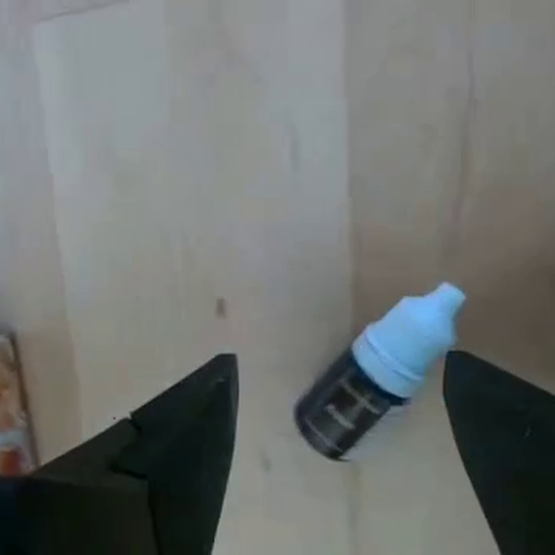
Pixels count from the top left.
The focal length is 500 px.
The physical length of the white cap located at (400, 346) comes to roughly 2.8 centimetres.
The distance between the lens and the white cap located at (400, 346) is 10.9 centimetres.
Seen from the camera, the small bottle located at (372, 380) lies at a depth of 11.1 centimetres.
Edge to edge, the small bottle located at (372, 380) spans 1.8 centimetres.
The white cap located at (400, 346) has a width of 1.5 centimetres.
